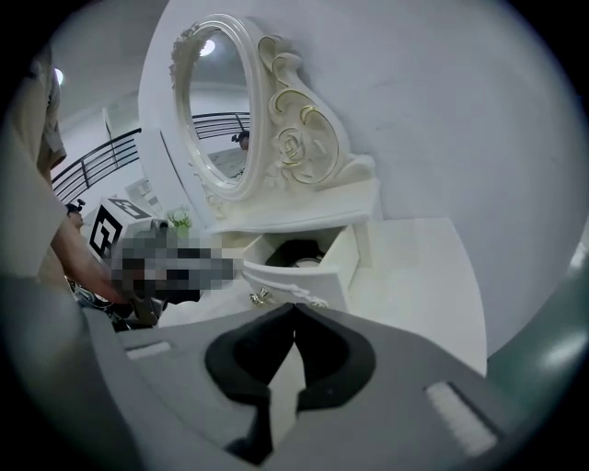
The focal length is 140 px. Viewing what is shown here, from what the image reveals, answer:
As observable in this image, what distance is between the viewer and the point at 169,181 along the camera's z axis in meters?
0.901

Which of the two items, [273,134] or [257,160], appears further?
[257,160]

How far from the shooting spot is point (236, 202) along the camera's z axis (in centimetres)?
47.9

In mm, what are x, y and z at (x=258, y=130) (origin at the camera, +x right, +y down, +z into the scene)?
(-79, -218, 247)

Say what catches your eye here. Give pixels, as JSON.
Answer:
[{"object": "oval mirror", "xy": [218, 120]}, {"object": "small metal knob", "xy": [258, 297]}]

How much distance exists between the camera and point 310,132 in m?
0.210

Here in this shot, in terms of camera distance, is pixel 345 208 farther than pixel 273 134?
No

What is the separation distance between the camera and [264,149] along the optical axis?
0.902 feet

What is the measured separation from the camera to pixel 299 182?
0.283 metres

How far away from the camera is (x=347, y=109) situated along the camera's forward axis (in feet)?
0.585

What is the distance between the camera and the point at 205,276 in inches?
5.24

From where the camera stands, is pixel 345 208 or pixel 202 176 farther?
pixel 202 176

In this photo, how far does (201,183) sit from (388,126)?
73.6cm

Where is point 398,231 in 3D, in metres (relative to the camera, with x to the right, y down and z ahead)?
(0.178, -0.004, 0.211)

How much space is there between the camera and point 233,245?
50.9 cm

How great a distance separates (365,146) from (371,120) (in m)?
0.044

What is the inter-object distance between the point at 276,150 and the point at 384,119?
21.2 cm

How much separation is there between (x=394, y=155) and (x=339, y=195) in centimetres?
12.2
